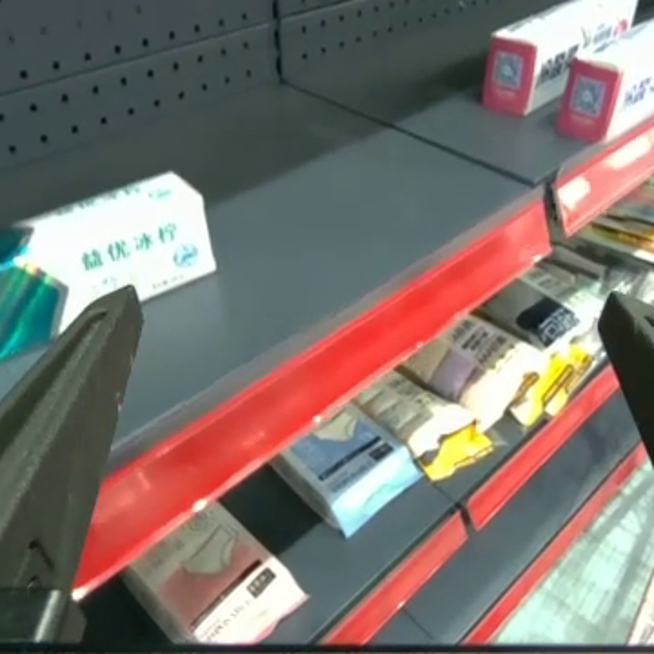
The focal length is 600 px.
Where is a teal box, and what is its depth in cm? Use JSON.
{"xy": [349, 469], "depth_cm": 70.1}
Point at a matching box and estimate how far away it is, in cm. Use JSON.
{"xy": [651, 66], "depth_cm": 44.9}
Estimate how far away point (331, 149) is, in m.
0.482
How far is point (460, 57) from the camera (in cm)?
63.3
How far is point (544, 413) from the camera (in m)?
0.805
